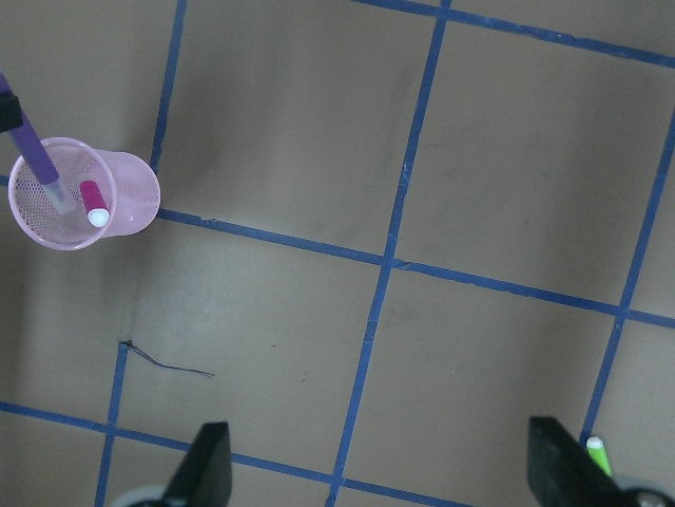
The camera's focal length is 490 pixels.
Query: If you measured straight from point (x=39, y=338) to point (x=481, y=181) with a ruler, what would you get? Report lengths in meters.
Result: approximately 0.48 m
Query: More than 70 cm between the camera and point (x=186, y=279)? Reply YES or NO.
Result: NO
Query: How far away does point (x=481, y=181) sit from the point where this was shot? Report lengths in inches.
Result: approximately 19 in
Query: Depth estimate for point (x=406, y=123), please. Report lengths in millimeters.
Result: approximately 470 mm
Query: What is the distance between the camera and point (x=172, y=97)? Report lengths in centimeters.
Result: approximately 48 cm
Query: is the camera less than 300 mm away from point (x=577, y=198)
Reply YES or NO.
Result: NO
